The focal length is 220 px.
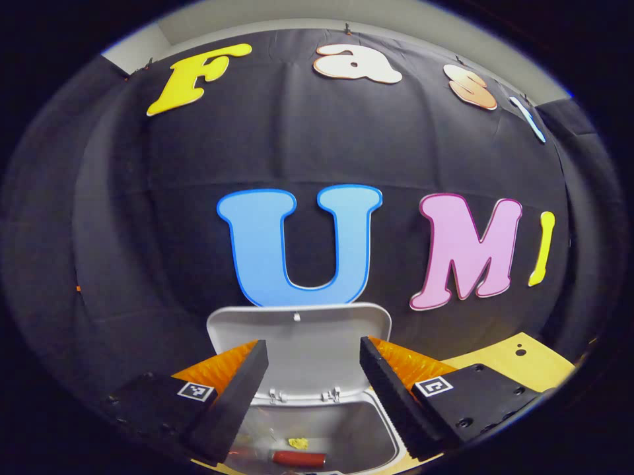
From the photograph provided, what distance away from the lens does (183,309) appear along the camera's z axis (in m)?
0.470

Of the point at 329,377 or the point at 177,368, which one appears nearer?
the point at 329,377

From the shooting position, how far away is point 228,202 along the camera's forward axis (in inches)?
15.94

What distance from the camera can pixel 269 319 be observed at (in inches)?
7.27

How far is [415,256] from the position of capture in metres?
0.428

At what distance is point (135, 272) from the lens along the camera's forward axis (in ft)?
1.357

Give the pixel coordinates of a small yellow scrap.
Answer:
(298, 443)

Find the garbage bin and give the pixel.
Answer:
(377, 429)

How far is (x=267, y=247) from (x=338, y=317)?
27.5 cm

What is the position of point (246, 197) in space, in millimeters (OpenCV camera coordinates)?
(-142, -93, 404)

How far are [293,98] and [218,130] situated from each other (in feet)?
0.601

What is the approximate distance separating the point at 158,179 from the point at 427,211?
0.626 meters

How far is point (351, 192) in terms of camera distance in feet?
1.340

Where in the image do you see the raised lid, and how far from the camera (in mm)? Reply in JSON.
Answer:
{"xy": [300, 349], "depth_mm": 202}

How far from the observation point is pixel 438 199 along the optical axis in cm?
40.1

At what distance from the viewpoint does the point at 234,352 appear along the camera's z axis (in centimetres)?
11.4

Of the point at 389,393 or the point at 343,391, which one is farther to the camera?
the point at 343,391

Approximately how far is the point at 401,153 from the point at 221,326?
46.6 centimetres

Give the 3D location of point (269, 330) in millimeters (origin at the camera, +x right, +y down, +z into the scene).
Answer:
(-47, 107, 191)

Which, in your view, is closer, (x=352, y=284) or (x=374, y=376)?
(x=374, y=376)
